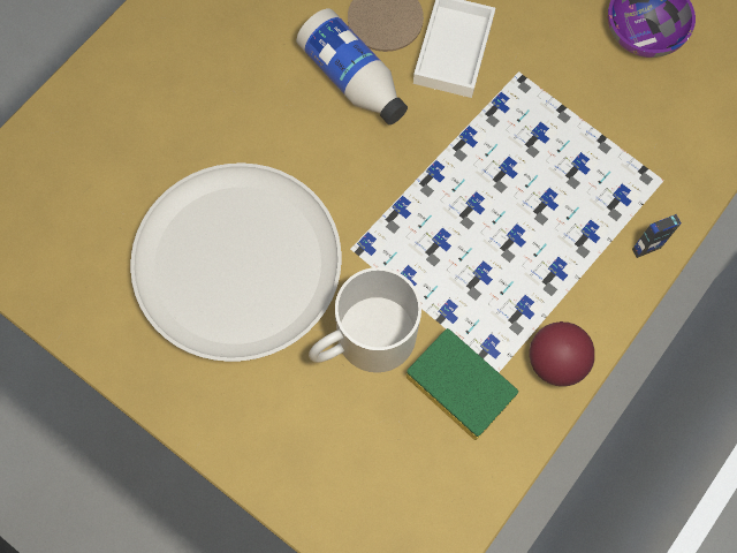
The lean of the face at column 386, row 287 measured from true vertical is 0°.
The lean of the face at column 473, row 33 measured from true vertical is 90°.
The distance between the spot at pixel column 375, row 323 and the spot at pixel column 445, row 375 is 10 cm.
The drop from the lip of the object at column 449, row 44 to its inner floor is 2 cm.
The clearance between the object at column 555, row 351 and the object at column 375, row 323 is 12 cm.
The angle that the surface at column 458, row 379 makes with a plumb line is 90°.
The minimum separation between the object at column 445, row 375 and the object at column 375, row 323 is 1 cm.
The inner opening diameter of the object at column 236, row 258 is 22 cm.
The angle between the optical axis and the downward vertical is 19°.
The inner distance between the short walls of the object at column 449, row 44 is 10 cm.
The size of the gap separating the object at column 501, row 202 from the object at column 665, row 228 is 2 cm.
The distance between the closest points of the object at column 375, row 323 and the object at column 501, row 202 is 1 cm.
